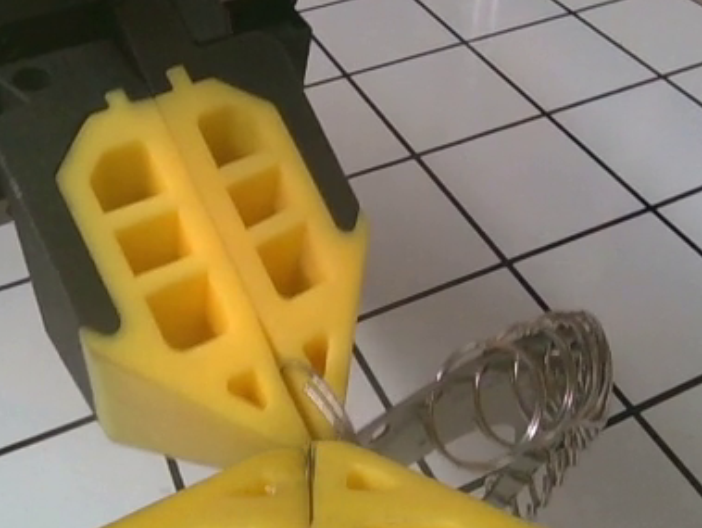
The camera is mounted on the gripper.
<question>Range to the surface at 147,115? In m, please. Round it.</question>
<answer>0.11 meters</answer>
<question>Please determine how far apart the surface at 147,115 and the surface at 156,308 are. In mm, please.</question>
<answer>31 millimeters</answer>
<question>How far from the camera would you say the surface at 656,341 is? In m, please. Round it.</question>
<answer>0.37 meters</answer>
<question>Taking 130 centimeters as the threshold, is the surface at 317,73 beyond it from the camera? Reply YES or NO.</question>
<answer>NO</answer>
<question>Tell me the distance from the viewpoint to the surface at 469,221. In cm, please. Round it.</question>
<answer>43 centimeters</answer>
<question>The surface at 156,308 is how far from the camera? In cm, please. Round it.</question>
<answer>11 centimeters</answer>
